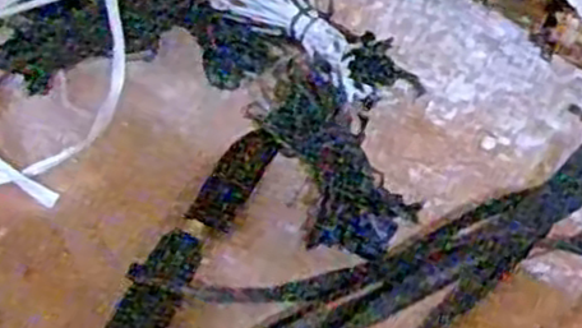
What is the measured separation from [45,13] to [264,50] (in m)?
0.15

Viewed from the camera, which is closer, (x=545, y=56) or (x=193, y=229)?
(x=193, y=229)

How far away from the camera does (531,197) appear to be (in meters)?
0.55

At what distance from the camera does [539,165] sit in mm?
605

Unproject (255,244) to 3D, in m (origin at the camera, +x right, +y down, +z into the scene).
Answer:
(-0.020, 0.046, 0.531)

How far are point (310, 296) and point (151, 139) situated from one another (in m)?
0.16

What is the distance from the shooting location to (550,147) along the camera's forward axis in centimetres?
61.4

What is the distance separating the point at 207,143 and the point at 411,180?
0.13 m

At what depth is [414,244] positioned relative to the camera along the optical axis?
53.3 cm

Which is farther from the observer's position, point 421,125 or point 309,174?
point 421,125

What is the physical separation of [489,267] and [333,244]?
9.2 cm

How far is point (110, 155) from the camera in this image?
22.59 inches

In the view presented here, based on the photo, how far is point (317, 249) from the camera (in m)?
0.53

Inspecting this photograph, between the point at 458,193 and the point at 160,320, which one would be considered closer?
the point at 160,320

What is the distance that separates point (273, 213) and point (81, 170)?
0.396ft

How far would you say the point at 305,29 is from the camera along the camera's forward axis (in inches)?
24.74

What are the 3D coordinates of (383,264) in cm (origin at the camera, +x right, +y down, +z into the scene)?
(5.3, 5.7, 52.6)

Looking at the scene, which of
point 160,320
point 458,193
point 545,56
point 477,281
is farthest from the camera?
point 545,56

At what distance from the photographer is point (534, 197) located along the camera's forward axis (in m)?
0.55

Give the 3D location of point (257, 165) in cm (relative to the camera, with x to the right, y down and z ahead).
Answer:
(-2.1, 0.1, 57.4)

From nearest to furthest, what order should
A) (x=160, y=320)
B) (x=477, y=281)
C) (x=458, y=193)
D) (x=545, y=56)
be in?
(x=160, y=320) → (x=477, y=281) → (x=458, y=193) → (x=545, y=56)

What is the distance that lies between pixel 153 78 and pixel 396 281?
219mm

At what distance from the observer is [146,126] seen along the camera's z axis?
59.4 centimetres
